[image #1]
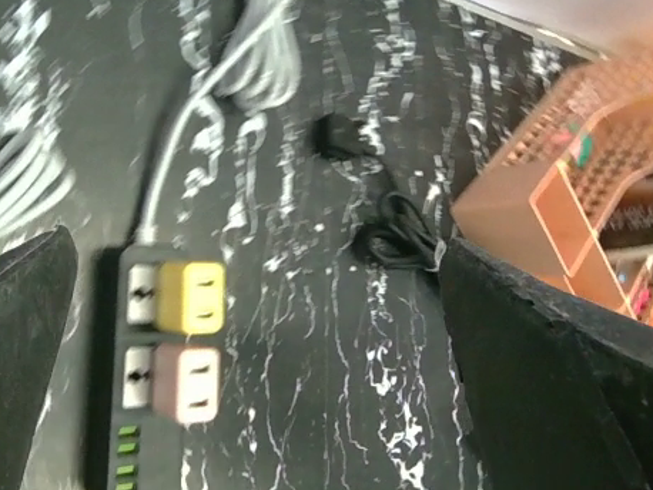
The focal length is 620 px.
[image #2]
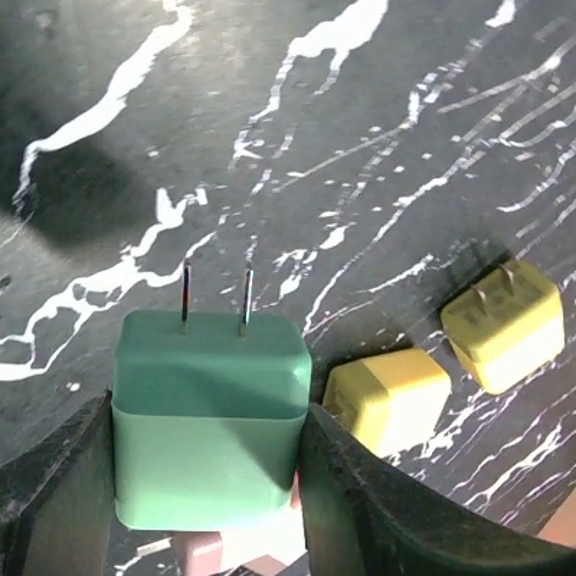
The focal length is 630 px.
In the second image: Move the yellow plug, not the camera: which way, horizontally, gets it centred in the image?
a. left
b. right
a
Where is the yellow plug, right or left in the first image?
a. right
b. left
b
